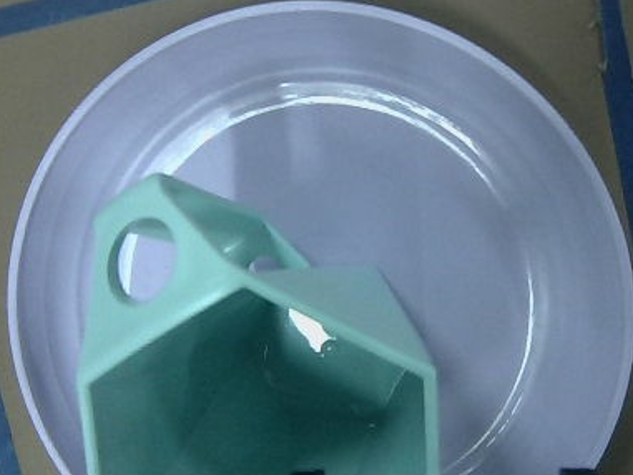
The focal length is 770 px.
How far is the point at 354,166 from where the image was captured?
25.8cm

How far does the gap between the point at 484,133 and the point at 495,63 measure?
0.025 metres

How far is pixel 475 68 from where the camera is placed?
0.230m

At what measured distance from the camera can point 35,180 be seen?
0.829ft

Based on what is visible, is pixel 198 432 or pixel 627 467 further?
pixel 627 467

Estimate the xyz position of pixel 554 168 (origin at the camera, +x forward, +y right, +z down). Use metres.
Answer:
(0.236, 0.074, -0.022)

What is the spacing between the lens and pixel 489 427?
261mm

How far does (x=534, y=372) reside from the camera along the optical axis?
0.254 m

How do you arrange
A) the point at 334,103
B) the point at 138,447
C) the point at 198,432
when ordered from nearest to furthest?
the point at 138,447 → the point at 198,432 → the point at 334,103

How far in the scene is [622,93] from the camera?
0.245 meters

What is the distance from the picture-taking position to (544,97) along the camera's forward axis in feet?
0.818

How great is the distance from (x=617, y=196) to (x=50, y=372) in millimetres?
200

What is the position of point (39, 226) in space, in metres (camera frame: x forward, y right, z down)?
(0.260, -0.090, -0.004)

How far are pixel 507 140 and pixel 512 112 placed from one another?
0.010 meters

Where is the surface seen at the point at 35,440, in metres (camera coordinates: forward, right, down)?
(0.296, -0.104, 0.076)

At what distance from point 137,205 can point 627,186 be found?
158 mm

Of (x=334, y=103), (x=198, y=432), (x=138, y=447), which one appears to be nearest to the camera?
(x=138, y=447)

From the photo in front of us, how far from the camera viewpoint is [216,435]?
23.2cm

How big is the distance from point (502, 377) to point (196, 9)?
0.534 feet

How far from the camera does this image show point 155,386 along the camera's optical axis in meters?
0.200

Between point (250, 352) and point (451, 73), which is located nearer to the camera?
point (451, 73)

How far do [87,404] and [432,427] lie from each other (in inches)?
2.90
